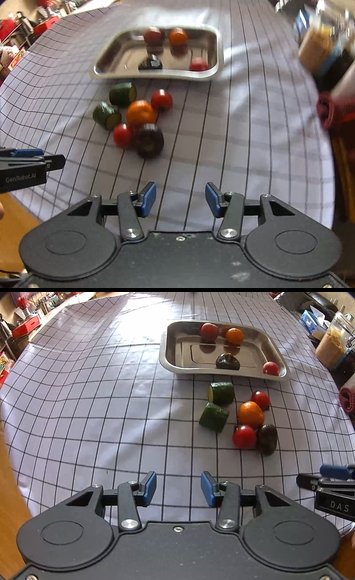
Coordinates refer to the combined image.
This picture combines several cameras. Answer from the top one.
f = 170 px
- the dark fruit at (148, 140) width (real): 1.6in.
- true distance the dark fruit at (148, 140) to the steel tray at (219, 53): 8.1in.
